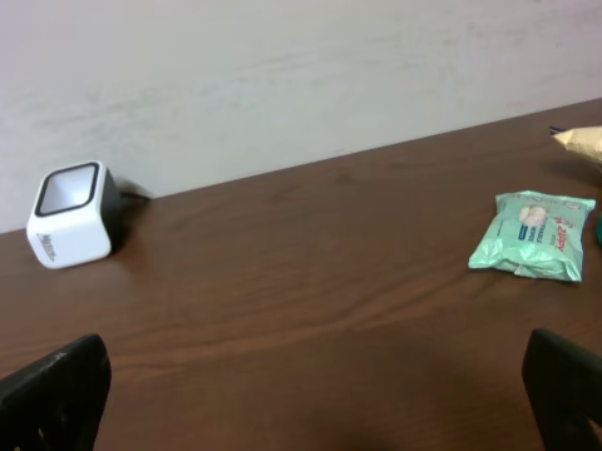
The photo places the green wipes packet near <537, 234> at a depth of thirty-three centimetres.
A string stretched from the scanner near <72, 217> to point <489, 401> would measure forty-four centimetres.
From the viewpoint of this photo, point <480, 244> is thirty-four centimetres away.
